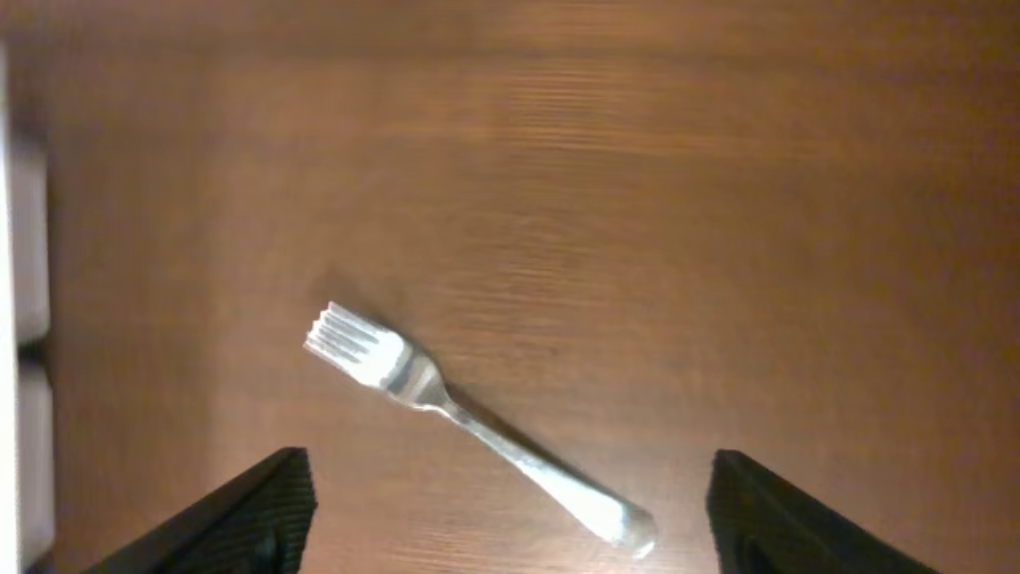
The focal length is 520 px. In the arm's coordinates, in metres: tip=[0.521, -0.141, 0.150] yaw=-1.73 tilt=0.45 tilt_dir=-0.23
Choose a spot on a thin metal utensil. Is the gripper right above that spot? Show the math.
Thin metal utensil: pixel (380, 359)
Going straight down, the gripper lands at: (496, 364)
Error right in the picture ≈ -0.056 m
Error up in the picture ≈ 0.002 m
Picture right, in the arm's axes = (cos(yaw), sin(yaw)) = (cos(-1.73), sin(-1.73)) = (-0.159, -0.987)
Picture up, in the arm's axes = (-sin(yaw), cos(yaw)) = (0.987, -0.159)
Move = error right · picture right + error up · picture up = -0.056 · (-0.159, -0.987) + 0.002 · (0.987, -0.159) = (0.011, 0.055) m
Goal = tip + move = (0.521, -0.141) + (0.011, 0.055) = (0.532, -0.086) m
Length of the move = √(0.011² + 0.055²) = 0.056 m
Lined up (within 0.02 m)? 0.056 ≥ 0.02, so no
